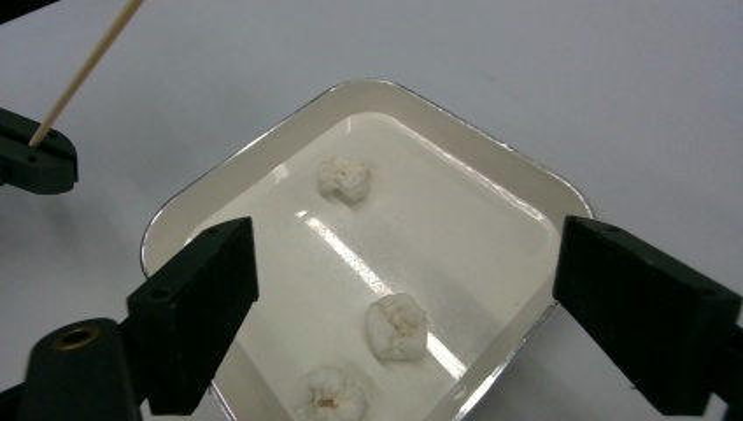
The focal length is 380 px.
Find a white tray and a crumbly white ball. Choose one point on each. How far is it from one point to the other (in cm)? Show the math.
White tray: pixel (447, 239), depth ≈ 16.4 cm
Crumbly white ball: pixel (395, 314), depth ≈ 13.9 cm
Difference in the image plane ≈ 3.5 cm
Depth difference = 16.4 - 13.9 = 2.5 cm
Total distance = sqrt(difference in the image plane^2 + depth difference^2) = sqrt(3.5^2 + 2.5^2) = 4.3 cm
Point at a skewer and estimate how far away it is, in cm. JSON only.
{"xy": [42, 130], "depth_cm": 15.6}
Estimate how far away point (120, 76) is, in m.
0.278
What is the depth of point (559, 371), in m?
0.133
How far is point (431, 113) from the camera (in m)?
0.190
